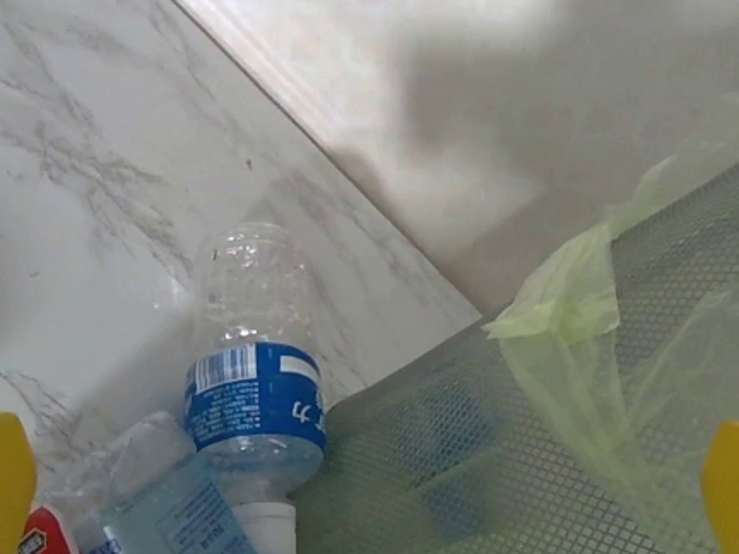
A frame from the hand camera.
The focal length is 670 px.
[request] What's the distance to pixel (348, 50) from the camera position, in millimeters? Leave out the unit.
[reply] 514
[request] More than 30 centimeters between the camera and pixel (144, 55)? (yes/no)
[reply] yes
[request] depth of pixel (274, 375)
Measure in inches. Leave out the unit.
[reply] 11.7
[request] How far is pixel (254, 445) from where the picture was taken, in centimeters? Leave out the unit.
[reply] 28.5
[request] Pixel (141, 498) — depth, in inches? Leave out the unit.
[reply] 8.9
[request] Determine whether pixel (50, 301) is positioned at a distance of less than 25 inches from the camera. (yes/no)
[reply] yes
